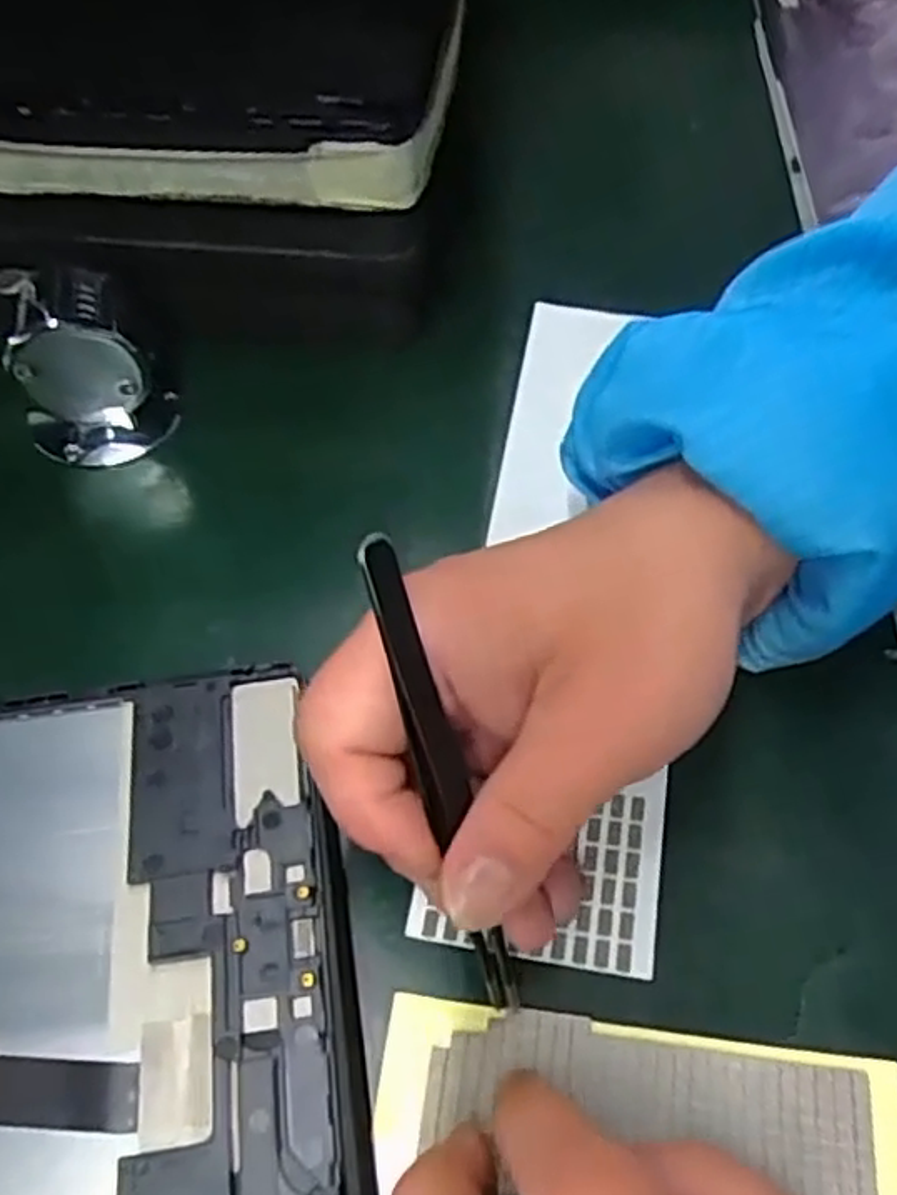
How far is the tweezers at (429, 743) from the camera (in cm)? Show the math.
Opposite edges: (369, 535), (512, 1008)
Real size across the line of sight: about 11.0 cm
Apparent size = sqrt((512 - 369)^2 + (1008 - 535)^2) = 494 px
Focal length: about 940 px
Distance from the camera = focal length * real size / apparent size = 940 * 11.0 / 494 = 20.9 cm
